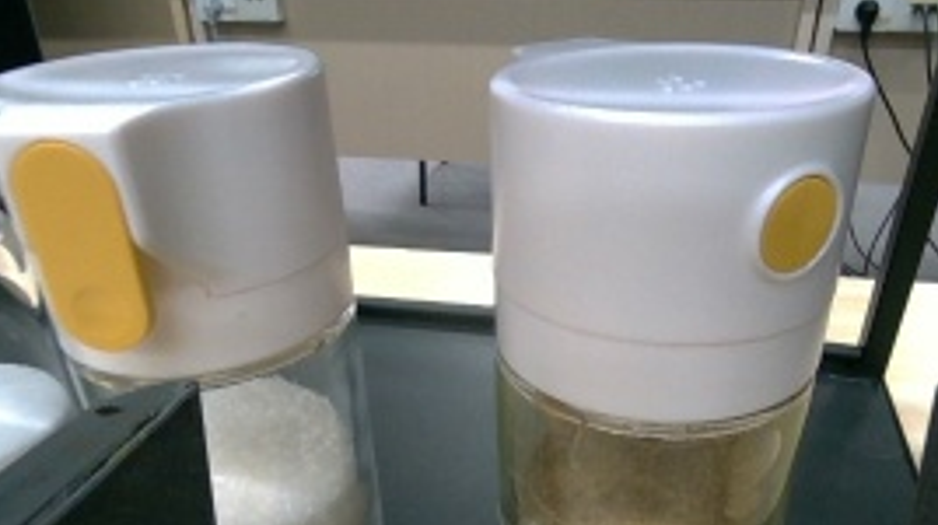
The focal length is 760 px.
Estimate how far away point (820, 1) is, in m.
1.283
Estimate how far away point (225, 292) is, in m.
0.130
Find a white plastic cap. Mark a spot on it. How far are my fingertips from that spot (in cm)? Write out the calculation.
Where the fingertips would meet: pixel (548, 416), depth ≈ 11.2 cm
White plastic cap: pixel (677, 152), depth ≈ 10.0 cm
Forward = object depth − fingertip depth = 10.0 − 11.2 = -1.2 cm
Right of the fingertips ≈ 1.6 cm
Down from the fingertips ≈ -3.6 cm
Distance = √(forward² + right² + down²) = √((-1.2)² + 1.6² + (-3.6)²) = 4.1 cm
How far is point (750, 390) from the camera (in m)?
0.120
